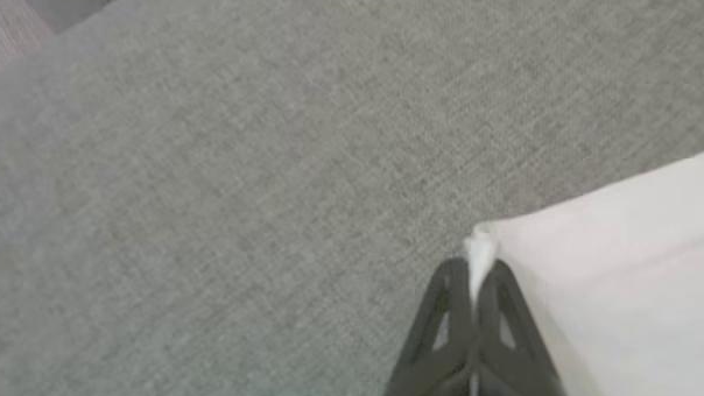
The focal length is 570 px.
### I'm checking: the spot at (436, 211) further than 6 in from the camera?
no

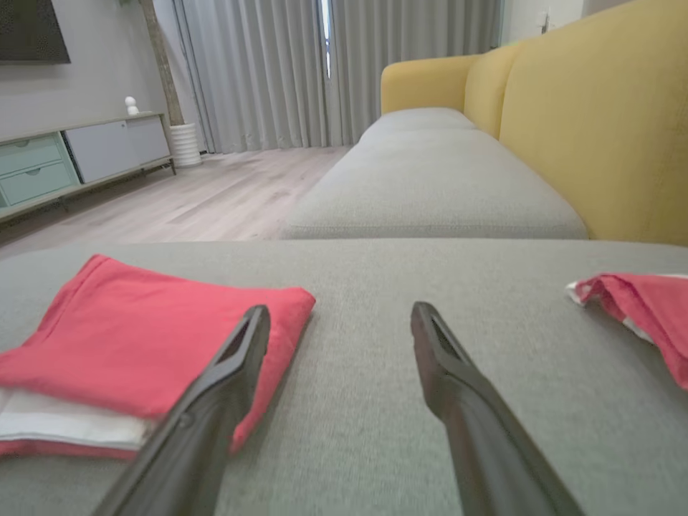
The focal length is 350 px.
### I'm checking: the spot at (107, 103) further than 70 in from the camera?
yes

